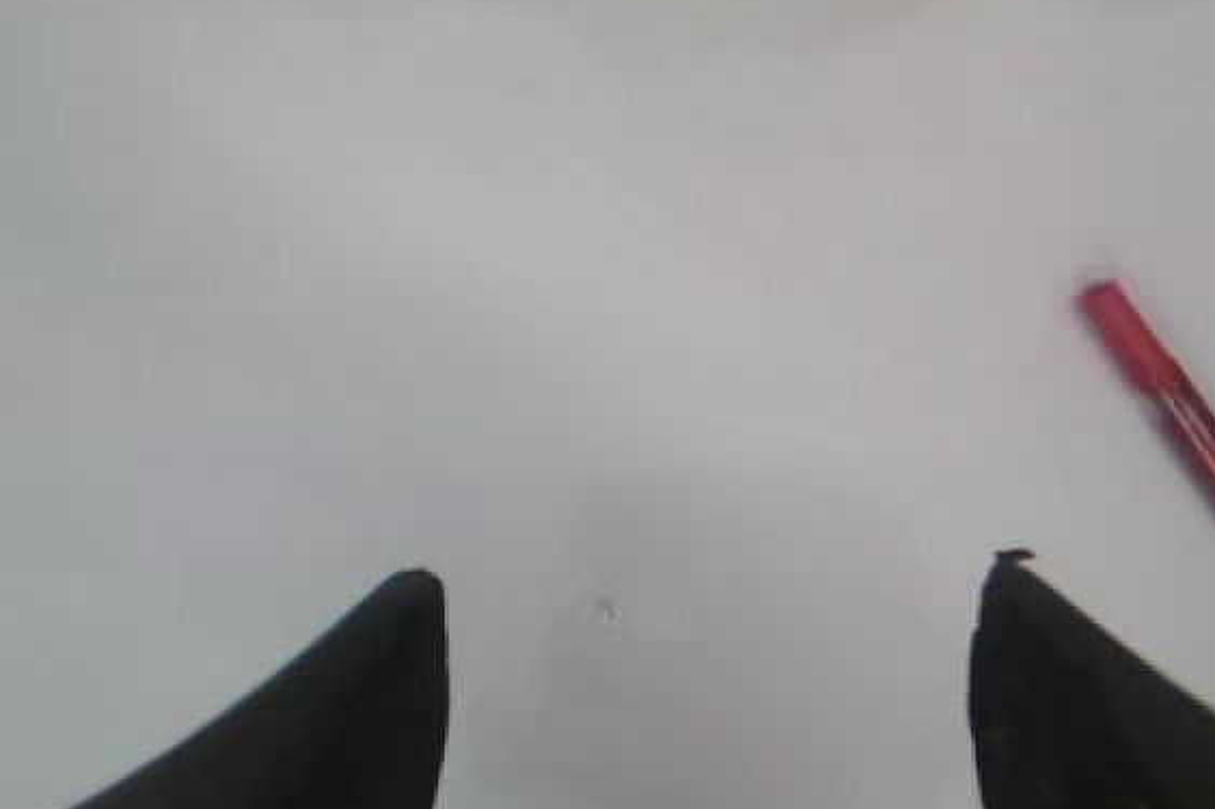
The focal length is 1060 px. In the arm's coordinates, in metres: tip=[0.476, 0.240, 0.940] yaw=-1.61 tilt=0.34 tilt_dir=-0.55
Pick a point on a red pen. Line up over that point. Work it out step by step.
Red pen: pixel (1188, 419)
Going straight down, the gripper lands at: (591, 433)
Offset right in the image ≈ 0.174 m
Offset up in the image ≈ 0.003 m
Image right, in the arm's axes = (cos(yaw), sin(yaw)) = (cos(-1.61), sin(-1.61)) = (-0.039, -0.999)
Image up, in the arm's axes = (-sin(yaw), cos(yaw)) = (0.999, -0.039)
Move = offset right · image right + offset up · image up = 0.174 · (-0.039, -0.999) + 0.003 · (0.999, -0.039) = (-0.004, -0.174) m
New position = tip + move = (0.476, 0.240) + (-0.004, -0.174) = (0.472, 0.066) m
Length of the move = √((-0.004)² + (-0.174)²) = 0.174 m
Lined up to begin with (within 0.02 m)? 0.174 ≥ 0.02, so no
